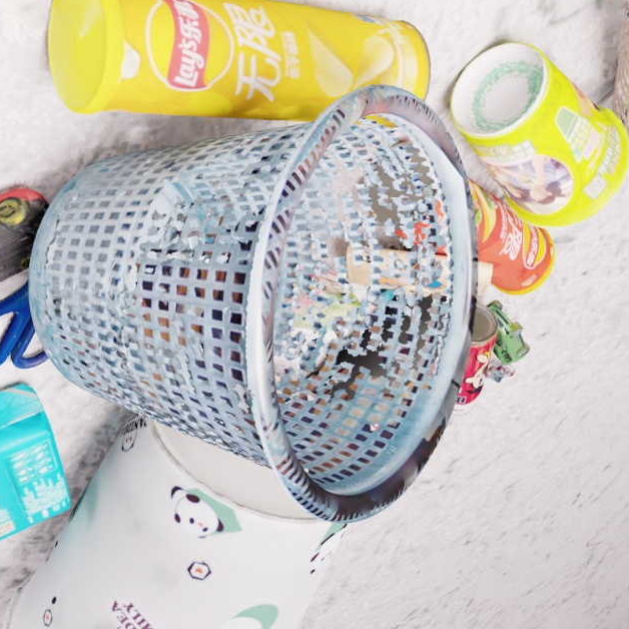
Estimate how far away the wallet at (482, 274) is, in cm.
75.0
